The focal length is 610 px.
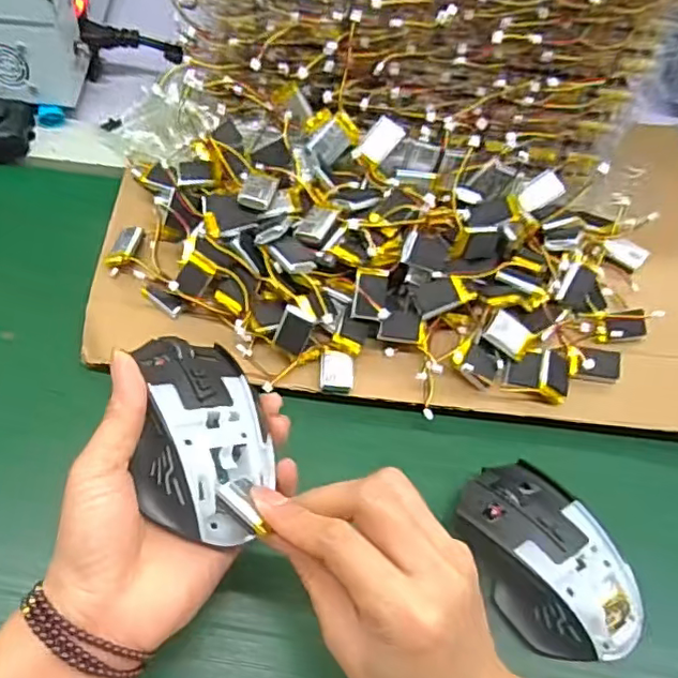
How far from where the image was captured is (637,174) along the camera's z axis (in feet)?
1.813

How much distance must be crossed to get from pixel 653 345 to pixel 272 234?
0.260 m

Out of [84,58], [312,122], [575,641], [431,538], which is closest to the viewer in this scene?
[431,538]

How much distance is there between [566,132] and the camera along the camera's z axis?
0.485 meters

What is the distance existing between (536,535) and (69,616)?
0.246 m

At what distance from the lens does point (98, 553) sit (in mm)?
233

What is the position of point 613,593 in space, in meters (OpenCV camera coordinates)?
(0.144, 0.139, 0.342)

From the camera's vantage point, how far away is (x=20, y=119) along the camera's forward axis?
0.480m

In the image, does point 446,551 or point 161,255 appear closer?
point 446,551

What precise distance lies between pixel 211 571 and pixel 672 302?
0.359m

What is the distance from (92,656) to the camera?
8.86 inches

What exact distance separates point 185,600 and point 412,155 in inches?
13.26

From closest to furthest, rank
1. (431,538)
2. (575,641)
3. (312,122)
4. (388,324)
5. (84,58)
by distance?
1. (431,538)
2. (575,641)
3. (388,324)
4. (312,122)
5. (84,58)

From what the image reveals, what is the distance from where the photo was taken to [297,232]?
40.6 centimetres

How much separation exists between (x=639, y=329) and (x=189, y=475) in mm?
325

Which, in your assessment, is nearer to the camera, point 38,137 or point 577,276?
point 577,276

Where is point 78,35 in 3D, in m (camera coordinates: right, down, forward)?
(-0.208, -0.236, 0.495)

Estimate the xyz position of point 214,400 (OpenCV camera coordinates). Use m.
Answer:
(-0.060, 0.030, 0.286)

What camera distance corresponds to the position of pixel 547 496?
14.49 inches

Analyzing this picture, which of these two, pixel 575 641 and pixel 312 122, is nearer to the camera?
pixel 575 641

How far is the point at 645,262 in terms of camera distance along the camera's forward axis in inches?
19.16

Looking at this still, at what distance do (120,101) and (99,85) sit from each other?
0.032 m

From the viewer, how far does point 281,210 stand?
410 mm
